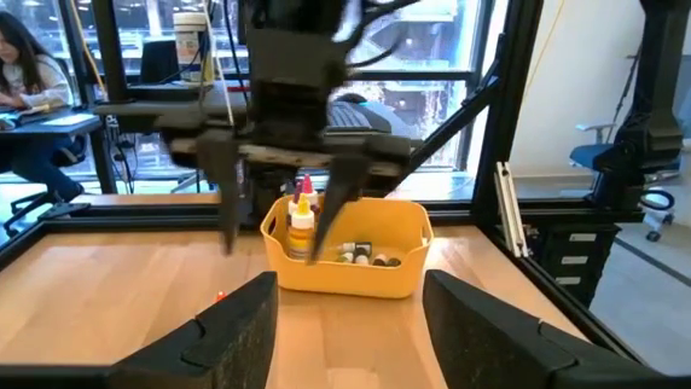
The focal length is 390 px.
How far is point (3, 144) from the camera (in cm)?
180.6
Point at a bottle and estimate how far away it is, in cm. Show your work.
Location: (302, 218)
Edges: (294, 259), (308, 202)
Span in the image = sqrt((308 - 294)**2 + (259 - 202)**2) = 59 px
True span ~ 7.2 cm
Distance from the camera = focal length * true span / span in the image = 390 * 7.2 / 59 = 47.6 cm
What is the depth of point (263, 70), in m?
0.250
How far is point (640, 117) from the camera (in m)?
0.598
